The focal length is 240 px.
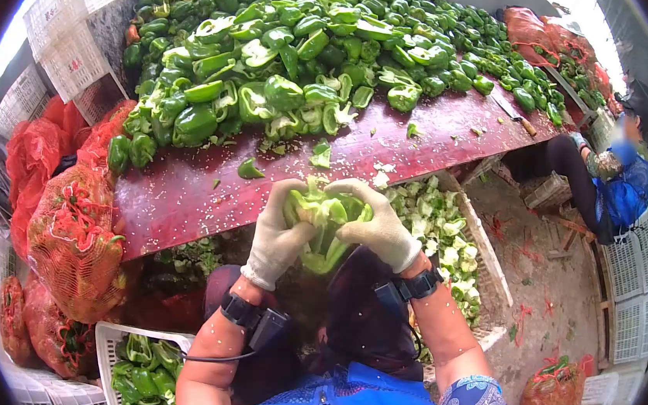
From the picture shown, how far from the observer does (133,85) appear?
1.998 ft

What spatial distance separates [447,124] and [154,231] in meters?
0.830

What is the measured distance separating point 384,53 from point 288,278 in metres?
0.828

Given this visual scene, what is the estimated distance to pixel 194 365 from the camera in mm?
242

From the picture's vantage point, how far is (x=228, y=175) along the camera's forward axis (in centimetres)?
50.8

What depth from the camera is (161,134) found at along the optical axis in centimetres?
49.1

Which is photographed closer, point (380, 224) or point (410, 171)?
point (380, 224)

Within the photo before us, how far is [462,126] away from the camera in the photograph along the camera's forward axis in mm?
625

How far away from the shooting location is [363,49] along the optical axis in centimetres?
61.2

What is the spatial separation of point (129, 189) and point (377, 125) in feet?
2.272

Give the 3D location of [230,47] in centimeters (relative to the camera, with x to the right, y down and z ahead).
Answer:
(-25.6, -42.2, 51.5)

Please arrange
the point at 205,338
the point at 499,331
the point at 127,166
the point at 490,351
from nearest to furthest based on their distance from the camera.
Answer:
1. the point at 205,338
2. the point at 499,331
3. the point at 127,166
4. the point at 490,351

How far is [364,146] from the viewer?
0.557 m

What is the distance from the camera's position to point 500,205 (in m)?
0.911

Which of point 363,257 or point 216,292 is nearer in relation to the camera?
point 216,292

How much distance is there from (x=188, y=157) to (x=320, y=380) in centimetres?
57.2

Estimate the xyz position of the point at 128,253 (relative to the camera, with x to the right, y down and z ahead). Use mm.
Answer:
(-457, 117, 409)

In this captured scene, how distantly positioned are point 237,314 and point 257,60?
55.1cm

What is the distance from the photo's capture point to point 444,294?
0.297 m

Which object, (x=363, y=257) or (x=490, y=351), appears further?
(x=490, y=351)

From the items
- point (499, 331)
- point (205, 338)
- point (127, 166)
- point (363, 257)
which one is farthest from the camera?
point (127, 166)

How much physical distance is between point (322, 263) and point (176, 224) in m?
0.343

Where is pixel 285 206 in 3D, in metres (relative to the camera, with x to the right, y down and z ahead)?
(-0.052, 0.006, 0.314)
